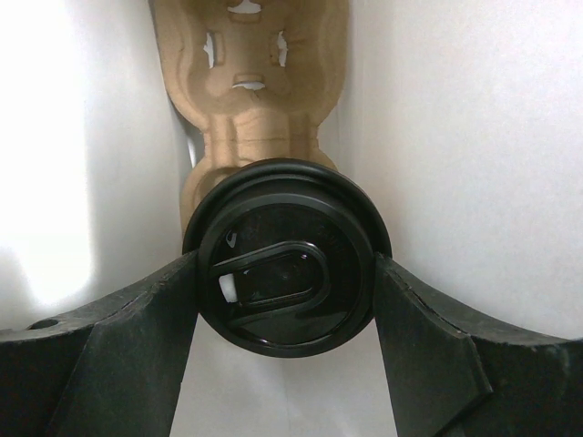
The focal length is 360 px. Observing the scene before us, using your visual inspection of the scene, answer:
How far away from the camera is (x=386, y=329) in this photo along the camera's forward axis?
122 mm

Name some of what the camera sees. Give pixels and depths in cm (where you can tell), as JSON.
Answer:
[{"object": "moulded brown pulp carrier", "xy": [248, 82]}, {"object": "takeout coffee", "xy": [283, 228], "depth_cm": 13.1}]

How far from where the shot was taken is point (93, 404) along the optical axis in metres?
0.072

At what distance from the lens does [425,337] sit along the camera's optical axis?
0.278 ft

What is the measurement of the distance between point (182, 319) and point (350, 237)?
0.065m

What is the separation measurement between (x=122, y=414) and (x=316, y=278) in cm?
7.6

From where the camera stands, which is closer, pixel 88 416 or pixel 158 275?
pixel 88 416

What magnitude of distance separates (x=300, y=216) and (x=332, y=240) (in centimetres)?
1.5

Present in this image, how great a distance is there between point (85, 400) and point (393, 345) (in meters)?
0.085

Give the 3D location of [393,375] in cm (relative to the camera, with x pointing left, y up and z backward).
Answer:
(-3.0, -5.1, -11.4)

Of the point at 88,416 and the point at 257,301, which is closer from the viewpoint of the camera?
the point at 88,416

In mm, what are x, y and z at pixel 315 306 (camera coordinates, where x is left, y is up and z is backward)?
(-7, -36, -143)

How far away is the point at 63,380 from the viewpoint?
6.3 centimetres

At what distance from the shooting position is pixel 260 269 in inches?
5.46

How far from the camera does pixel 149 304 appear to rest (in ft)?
0.318

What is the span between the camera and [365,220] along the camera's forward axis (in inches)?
5.40

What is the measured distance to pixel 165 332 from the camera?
0.353 feet

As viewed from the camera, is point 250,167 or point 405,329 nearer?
point 405,329
